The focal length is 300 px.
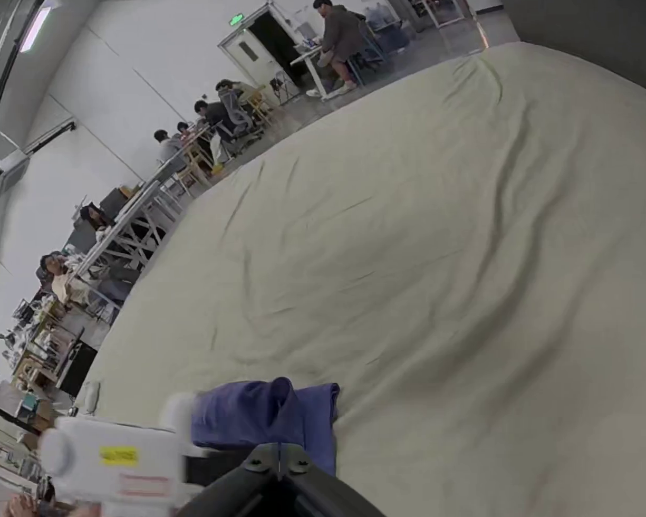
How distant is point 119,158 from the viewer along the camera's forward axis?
7.216 m

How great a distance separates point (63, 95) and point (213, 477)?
401.84 inches

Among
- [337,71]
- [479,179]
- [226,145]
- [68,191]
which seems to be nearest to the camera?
[479,179]

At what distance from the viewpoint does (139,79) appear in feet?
19.001

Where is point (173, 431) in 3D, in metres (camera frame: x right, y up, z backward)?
(-0.120, -0.138, -0.193)

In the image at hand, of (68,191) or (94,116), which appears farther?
(68,191)

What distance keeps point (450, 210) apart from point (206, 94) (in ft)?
24.909

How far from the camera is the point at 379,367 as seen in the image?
1.062ft

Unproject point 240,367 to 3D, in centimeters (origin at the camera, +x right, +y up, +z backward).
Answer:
(-13.1, -17.4, -44.6)

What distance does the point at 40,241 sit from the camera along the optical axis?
697.8 cm

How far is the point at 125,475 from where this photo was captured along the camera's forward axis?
0.145 meters

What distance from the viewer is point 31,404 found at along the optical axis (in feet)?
5.636

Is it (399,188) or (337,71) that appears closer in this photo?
(399,188)

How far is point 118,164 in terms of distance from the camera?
7349 millimetres

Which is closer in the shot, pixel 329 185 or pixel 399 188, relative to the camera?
pixel 399 188

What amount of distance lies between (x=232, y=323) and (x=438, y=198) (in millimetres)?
436

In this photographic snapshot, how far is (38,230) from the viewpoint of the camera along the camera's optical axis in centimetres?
692.5

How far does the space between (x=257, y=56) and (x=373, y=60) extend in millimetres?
3223

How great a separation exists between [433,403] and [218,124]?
16.384 ft

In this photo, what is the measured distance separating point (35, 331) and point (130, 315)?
3.541m

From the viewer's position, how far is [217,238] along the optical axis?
92.1 cm

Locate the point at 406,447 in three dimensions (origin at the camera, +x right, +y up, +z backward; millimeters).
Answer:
(88, -176, -243)

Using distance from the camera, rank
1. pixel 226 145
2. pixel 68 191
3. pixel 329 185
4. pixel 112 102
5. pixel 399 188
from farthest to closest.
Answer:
pixel 68 191
pixel 112 102
pixel 226 145
pixel 329 185
pixel 399 188
